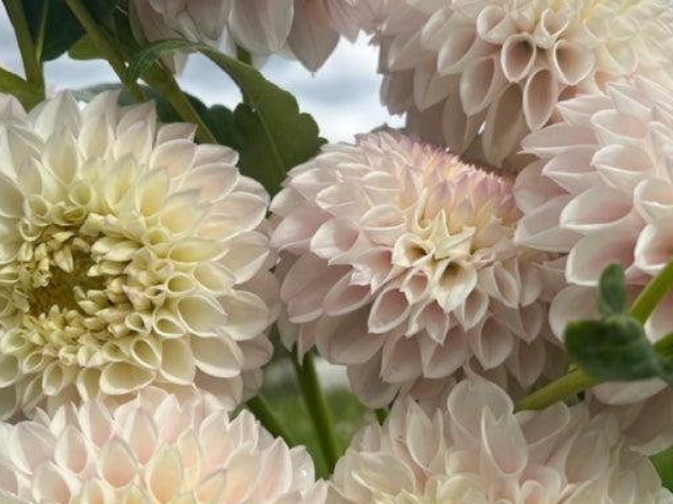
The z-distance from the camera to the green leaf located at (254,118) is 53.1 cm.
